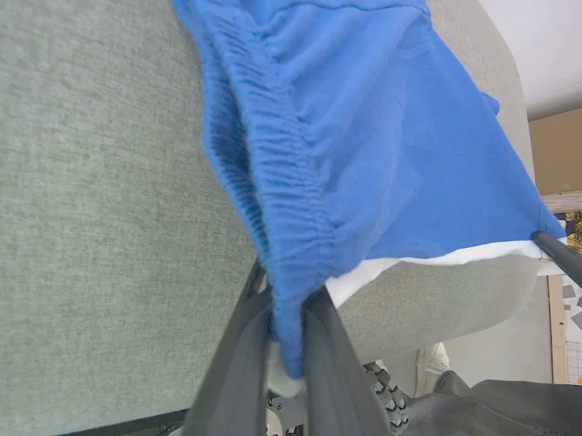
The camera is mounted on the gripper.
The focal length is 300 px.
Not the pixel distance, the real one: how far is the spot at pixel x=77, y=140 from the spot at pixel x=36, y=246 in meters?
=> About 0.039m apart.
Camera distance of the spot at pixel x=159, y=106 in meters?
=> I'd say 0.119m.
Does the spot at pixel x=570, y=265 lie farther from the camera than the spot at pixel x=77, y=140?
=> Yes
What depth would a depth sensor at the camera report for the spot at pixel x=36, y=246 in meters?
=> Roughly 0.098m.
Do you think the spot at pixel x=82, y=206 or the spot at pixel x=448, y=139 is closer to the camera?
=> The spot at pixel x=82, y=206 is the nearer one.
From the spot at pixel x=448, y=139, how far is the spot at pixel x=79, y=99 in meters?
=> Roughly 0.243m in a straight line.
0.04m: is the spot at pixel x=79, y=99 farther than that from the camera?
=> Yes
